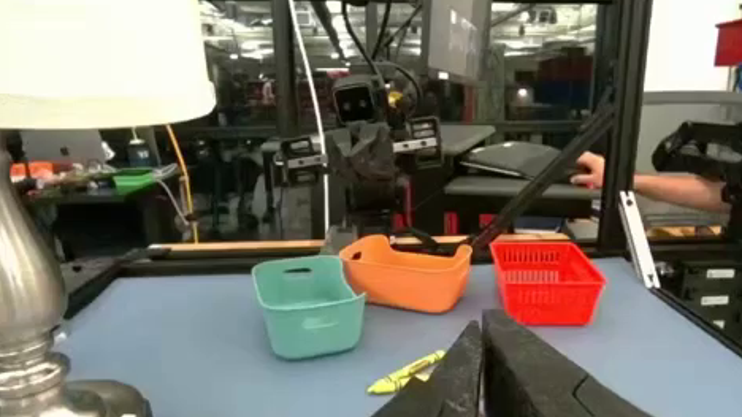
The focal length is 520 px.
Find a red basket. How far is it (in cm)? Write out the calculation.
Position in the image: (558, 297)
Endpoints: (498, 283), (604, 283)
Size in the image = 604 - 498 = 106 px
Real size: about 11.4 cm
Depth = focal length * real size / size in the image = 520 * 11.4 / 106 = 55.9 cm
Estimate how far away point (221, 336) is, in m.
0.546
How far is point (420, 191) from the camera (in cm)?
110.1
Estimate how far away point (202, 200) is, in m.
3.172
